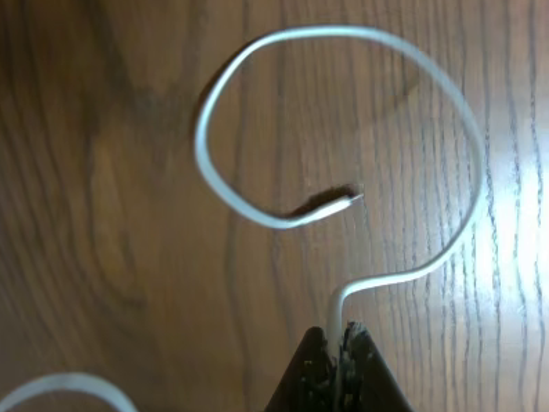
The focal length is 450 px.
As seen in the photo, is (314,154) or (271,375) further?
(271,375)

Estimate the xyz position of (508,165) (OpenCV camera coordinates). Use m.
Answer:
(0.118, -0.021, 0.214)

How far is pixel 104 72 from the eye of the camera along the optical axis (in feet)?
0.74

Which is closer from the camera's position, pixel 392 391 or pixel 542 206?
pixel 392 391

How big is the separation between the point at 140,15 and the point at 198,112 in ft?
0.16

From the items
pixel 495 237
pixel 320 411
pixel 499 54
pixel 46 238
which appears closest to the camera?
pixel 320 411

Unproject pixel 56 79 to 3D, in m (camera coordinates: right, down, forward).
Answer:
(-0.105, -0.061, 0.231)

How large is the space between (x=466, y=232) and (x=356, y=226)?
59mm

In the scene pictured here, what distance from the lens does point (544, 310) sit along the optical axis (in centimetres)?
23.5

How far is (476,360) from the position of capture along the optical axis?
0.25 meters

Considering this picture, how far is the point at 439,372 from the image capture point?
10.05 inches

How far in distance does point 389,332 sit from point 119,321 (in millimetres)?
156

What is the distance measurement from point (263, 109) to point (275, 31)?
37 mm

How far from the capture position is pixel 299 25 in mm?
208

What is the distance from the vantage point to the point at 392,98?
21.2 cm

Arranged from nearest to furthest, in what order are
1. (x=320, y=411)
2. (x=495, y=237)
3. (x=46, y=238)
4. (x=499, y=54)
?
(x=320, y=411) < (x=499, y=54) < (x=495, y=237) < (x=46, y=238)

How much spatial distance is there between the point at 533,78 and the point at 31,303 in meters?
0.30

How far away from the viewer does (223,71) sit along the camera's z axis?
21.8 cm

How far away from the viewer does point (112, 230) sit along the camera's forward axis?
252 mm

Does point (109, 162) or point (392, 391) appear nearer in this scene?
point (392, 391)

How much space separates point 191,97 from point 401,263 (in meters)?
0.14

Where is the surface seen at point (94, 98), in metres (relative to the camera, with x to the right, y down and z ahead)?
(-0.087, -0.052, 0.231)

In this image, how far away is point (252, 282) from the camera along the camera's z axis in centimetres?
25.2
